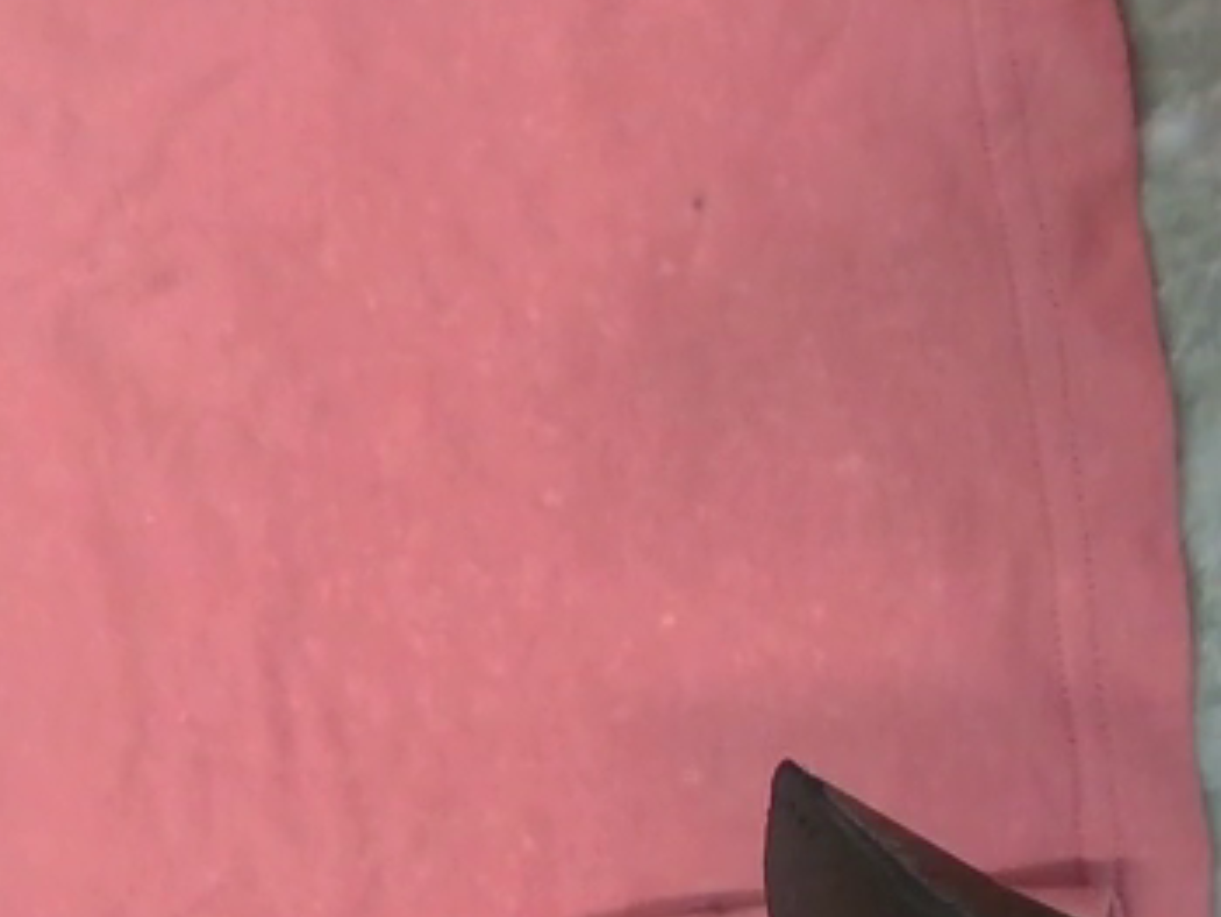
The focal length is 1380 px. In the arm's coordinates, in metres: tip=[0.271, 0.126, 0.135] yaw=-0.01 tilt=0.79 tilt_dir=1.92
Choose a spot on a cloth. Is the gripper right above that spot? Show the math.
Cloth: pixel (350, 346)
Where the gripper would land: (608, 640)
Error right in the picture: about -0.053 m
Error up in the picture: about 0.056 m
Picture right, in the arm's axes = (cos(yaw), sin(yaw)) = (cos(-0.01), sin(-0.01)) = (1.000, -0.010)
Picture up, in the arm's axes = (-sin(yaw), cos(yaw)) = (0.010, 1.000)
Move = error right * picture right + error up * picture up = -0.053 * (1.000, -0.010) + 0.056 * (0.010, 1.000) = (-0.052, 0.057) m
Goal = tip + move = (0.271, 0.126) + (-0.052, 0.057) = (0.219, 0.183) m
Distance to move = sqrt((-0.052)^2 + 0.057^2) = 0.077 m
Lined up (within 0.02 m)? 0.077 >= 0.02, so no
